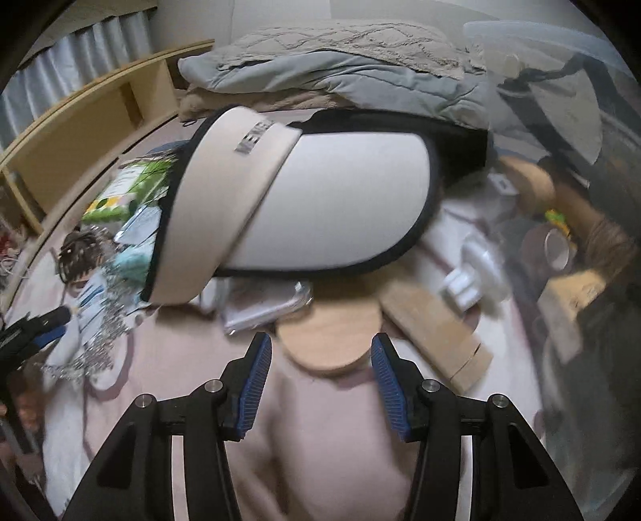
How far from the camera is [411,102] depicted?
41.8cm

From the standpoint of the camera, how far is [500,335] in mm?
140

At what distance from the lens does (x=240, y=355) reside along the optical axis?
0.15 meters

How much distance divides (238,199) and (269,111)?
1.930ft

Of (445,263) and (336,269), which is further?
(445,263)

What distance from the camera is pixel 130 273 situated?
0.18 metres

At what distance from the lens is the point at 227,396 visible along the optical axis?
71 mm

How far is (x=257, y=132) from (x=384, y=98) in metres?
0.47

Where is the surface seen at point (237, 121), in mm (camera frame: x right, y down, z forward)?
(-52, -95, 124)

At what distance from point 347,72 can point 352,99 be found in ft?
0.24

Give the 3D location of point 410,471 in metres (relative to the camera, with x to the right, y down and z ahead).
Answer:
(0.048, 0.107, 0.098)

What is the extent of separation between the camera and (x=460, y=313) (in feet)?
0.50

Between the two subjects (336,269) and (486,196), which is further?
(486,196)

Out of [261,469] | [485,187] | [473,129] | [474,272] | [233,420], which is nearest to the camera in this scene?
[233,420]

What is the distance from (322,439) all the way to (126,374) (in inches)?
6.45

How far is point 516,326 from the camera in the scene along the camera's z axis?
142mm

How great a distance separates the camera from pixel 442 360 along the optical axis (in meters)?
0.12

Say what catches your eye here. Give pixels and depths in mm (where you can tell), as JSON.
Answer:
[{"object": "wooden slat", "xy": [433, 332], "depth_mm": 133}, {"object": "round wooden disc", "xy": [332, 336], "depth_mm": 145}, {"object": "visor", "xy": [320, 200], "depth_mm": 134}, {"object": "clear bin", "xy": [592, 240]}, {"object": "blanket", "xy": [313, 441], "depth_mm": 117}, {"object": "clear packet", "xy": [264, 304]}]
